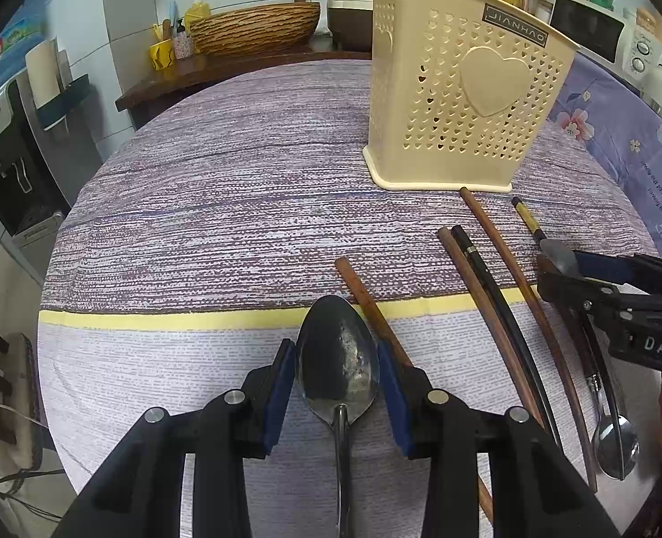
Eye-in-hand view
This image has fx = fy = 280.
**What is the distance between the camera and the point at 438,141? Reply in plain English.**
From the lens, the point at 438,141 is about 17 centimetres away.

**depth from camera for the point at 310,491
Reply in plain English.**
From the look of it, the point at 310,491 is 9 centimetres from the camera.

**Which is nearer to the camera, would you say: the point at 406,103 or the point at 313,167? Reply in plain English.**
In the depth comparison of the point at 406,103 and the point at 313,167, the closer one is the point at 406,103.

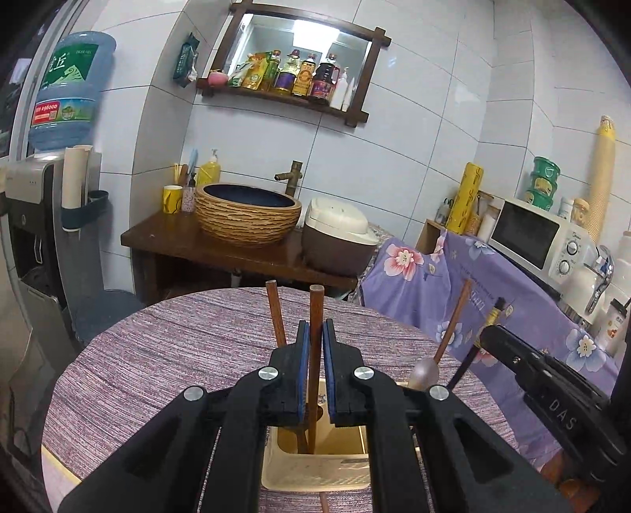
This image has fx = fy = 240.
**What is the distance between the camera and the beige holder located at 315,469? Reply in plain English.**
From the lens, the beige holder located at 315,469 is about 14 centimetres away.

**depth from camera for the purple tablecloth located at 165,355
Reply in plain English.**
From the look of it, the purple tablecloth located at 165,355 is 31 centimetres from the camera.

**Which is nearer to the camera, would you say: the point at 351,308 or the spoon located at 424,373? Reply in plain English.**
In the depth comparison of the point at 351,308 and the spoon located at 424,373, the closer one is the spoon located at 424,373.

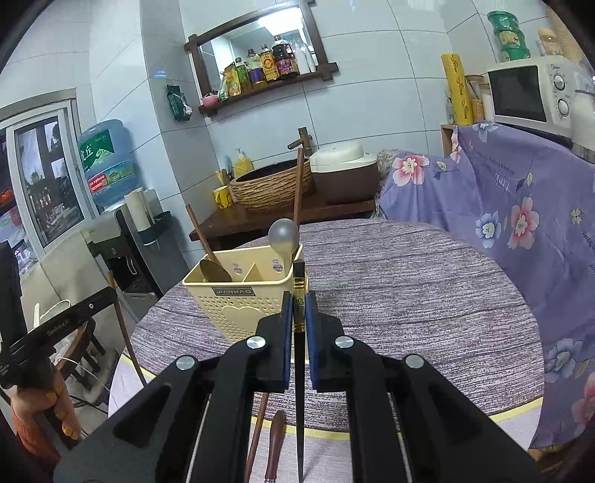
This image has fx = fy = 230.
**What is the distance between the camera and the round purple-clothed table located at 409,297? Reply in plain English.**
From the lens, the round purple-clothed table located at 409,297 is about 33 centimetres away.

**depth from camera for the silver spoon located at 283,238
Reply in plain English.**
From the look of it, the silver spoon located at 283,238 is 26 centimetres from the camera.

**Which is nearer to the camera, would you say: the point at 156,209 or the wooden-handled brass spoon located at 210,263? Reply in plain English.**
In the depth comparison of the point at 156,209 and the wooden-handled brass spoon located at 210,263, the closer one is the wooden-handled brass spoon located at 210,263.

